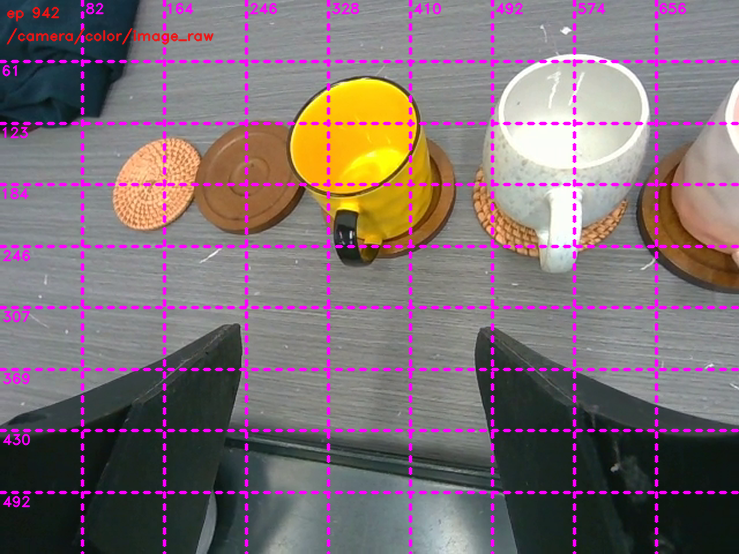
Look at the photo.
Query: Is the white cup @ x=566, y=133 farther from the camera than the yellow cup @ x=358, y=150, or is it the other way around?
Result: the yellow cup
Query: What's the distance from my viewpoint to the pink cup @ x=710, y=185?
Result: approx. 9.7 inches
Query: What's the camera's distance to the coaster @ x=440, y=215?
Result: approx. 13.5 inches
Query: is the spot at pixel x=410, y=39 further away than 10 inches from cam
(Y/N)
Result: Y
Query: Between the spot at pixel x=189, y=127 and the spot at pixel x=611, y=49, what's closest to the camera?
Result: the spot at pixel x=611, y=49
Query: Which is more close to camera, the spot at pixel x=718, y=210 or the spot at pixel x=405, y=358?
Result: the spot at pixel x=718, y=210
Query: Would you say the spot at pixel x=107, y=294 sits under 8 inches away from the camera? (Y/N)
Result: N
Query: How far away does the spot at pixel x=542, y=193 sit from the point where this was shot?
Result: approx. 10.3 inches
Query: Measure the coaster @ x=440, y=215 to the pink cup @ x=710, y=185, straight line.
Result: approx. 6.5 inches
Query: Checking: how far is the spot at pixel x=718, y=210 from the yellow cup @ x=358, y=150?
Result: approx. 9.3 inches
